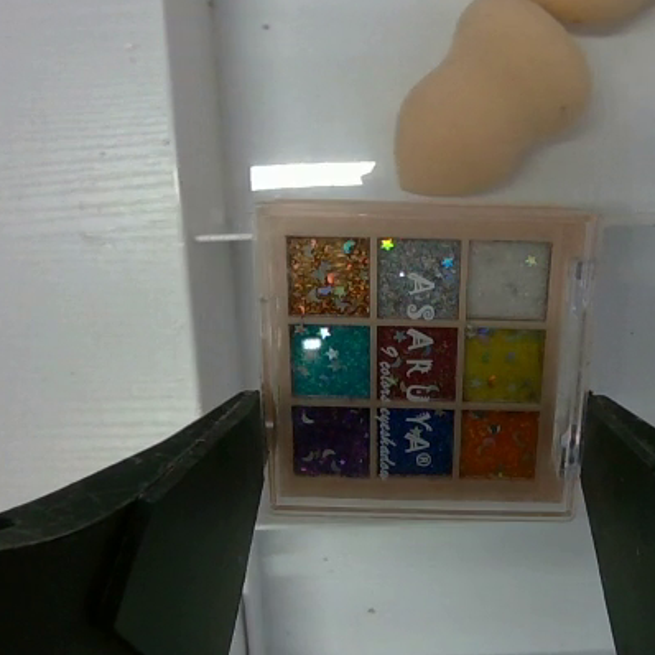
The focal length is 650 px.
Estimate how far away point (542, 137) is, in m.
0.167
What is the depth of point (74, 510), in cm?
8.1
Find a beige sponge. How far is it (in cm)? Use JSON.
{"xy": [509, 88], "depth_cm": 15.5}
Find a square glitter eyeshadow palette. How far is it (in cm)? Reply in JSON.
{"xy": [423, 367], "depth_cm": 14.0}
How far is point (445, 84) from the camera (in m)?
0.160
